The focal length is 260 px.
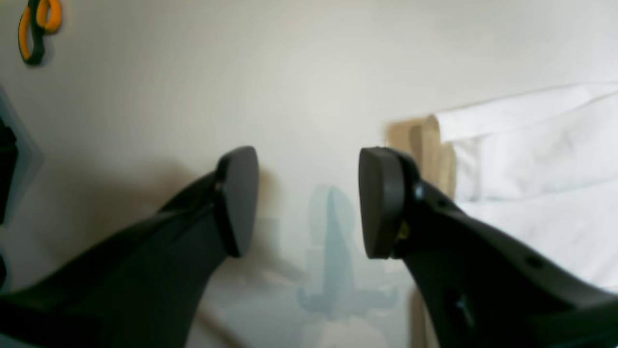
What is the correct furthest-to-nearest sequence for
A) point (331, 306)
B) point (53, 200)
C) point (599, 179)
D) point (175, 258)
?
point (53, 200) → point (331, 306) → point (599, 179) → point (175, 258)

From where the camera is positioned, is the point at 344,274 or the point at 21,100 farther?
the point at 21,100

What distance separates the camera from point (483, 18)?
171 millimetres

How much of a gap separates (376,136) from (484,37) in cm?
9.3

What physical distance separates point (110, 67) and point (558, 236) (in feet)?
1.389

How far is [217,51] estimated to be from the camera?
0.238 meters

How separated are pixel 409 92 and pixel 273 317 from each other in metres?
0.225

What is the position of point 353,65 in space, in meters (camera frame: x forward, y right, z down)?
(0.201, 0.030, -0.085)

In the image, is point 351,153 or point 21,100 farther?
point 21,100

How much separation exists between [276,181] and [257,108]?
66 mm

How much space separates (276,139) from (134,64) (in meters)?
0.181

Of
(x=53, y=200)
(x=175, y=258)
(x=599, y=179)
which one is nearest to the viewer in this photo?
(x=175, y=258)

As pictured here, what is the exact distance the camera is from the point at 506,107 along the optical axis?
0.172m

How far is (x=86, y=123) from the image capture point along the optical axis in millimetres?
293

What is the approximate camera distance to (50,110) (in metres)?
0.308

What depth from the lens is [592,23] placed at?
153 millimetres

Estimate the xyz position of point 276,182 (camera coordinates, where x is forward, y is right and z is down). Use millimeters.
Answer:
(228, -33, 5)

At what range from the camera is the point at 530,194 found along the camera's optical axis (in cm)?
17.1

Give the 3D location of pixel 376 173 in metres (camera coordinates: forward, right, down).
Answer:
(0.091, 0.022, -0.001)

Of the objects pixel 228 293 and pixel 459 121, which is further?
pixel 228 293

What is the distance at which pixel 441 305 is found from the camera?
77 millimetres

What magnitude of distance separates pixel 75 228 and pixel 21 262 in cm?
12.5

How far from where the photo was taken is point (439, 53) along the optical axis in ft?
0.595
